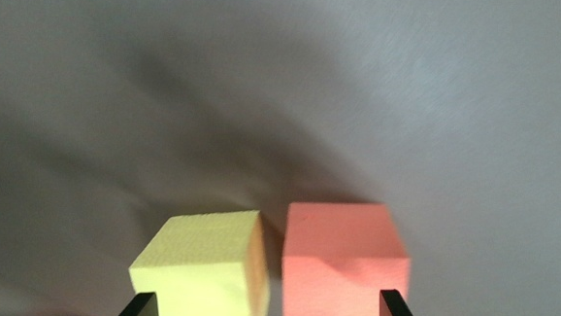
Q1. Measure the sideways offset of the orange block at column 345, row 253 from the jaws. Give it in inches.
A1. 1.4 to the right

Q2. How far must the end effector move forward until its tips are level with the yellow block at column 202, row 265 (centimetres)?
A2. 2.1

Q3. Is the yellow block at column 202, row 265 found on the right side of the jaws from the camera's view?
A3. no

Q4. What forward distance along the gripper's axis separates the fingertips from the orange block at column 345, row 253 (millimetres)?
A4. 18

